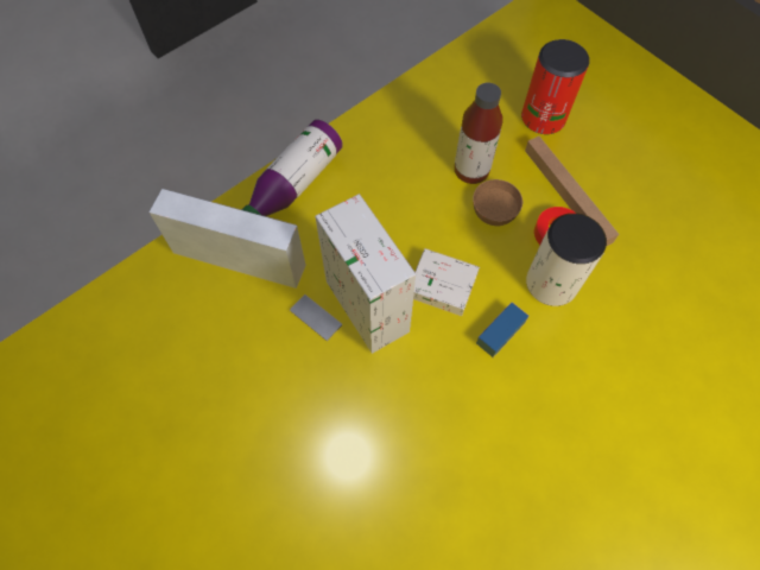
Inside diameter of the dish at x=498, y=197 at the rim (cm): 6.5 centimeters
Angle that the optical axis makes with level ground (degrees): 64°
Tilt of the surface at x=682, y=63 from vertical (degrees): 0°
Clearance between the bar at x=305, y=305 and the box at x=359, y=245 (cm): 1.3 centimeters
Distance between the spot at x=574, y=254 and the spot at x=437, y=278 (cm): 17.4 centimeters
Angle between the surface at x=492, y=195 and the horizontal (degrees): 2°
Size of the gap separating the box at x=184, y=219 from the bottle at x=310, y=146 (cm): 2.3 centimeters
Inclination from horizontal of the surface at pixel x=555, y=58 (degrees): 0°
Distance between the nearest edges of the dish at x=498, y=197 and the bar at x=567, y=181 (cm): 5.5 centimeters
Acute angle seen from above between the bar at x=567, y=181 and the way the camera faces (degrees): 28°
